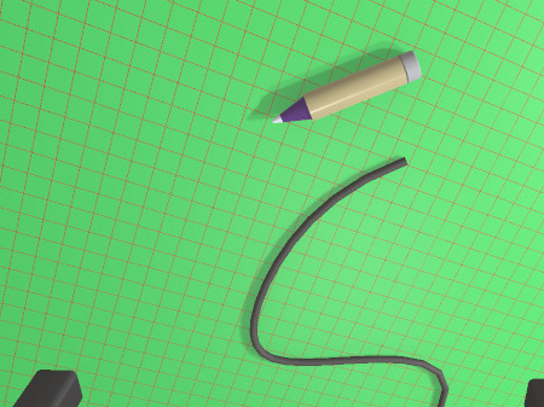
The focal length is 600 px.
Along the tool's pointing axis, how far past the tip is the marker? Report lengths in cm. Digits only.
27.4
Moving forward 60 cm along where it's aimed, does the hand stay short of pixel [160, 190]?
no
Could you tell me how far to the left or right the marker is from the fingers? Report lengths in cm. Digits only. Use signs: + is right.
1.2
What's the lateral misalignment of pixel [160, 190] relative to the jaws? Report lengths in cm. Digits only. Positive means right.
-11.9
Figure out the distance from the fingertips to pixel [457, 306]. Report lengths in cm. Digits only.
36.1
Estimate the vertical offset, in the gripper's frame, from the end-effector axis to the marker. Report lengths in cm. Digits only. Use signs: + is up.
0.3
